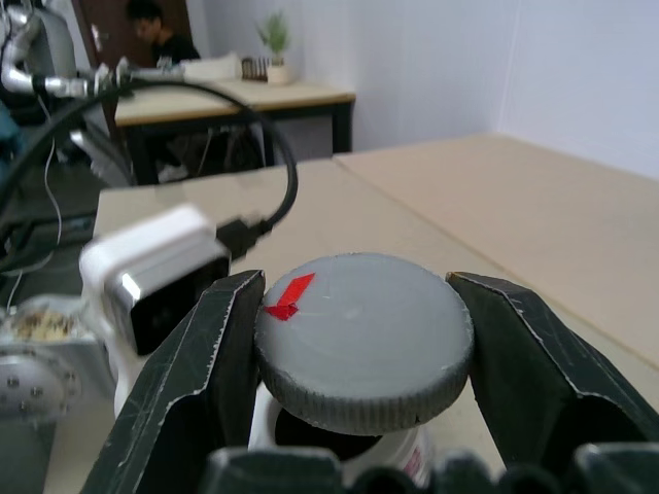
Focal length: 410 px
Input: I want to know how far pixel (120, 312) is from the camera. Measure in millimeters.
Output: approximately 128 millimeters
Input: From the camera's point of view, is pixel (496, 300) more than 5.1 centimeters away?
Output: yes
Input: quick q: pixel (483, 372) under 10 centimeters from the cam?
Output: yes
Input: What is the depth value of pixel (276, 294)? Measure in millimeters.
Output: approximately 94 millimeters
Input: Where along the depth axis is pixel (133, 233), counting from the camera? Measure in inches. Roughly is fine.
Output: approximately 5 inches
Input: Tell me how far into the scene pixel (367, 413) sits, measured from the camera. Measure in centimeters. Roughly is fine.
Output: approximately 7 centimeters
